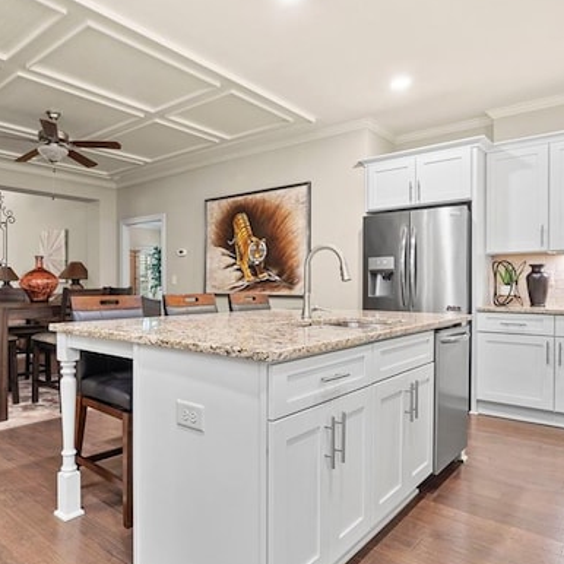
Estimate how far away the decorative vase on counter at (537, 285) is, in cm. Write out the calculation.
Opposite edges: (537, 263), (537, 307)
Actual size ≈ 36.1 cm
Size in the image = 307 - 263 = 44 px
Focal length ≈ 460 px
Distance from the camera = focal length * actual size / size in the image = 460 * 36.1 / 44 = 377.4 cm
